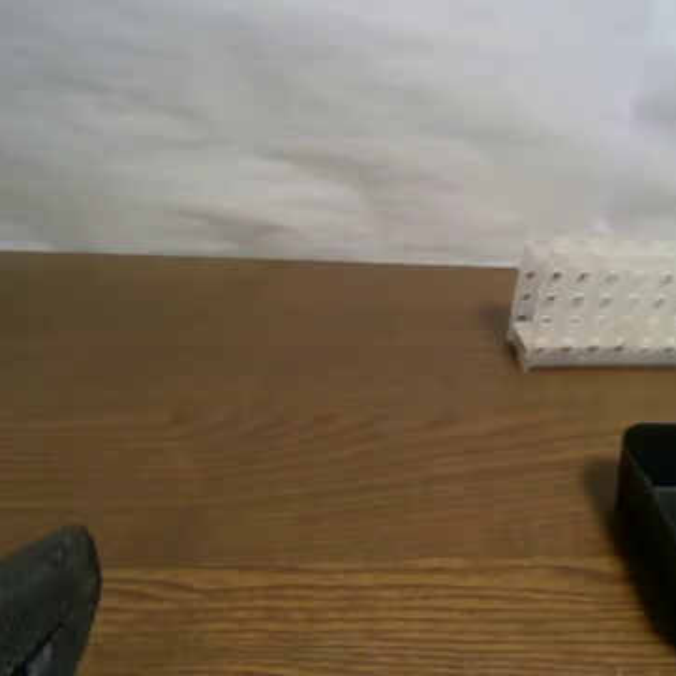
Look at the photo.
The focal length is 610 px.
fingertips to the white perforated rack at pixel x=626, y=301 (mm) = 411
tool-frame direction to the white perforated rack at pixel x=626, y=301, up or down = down
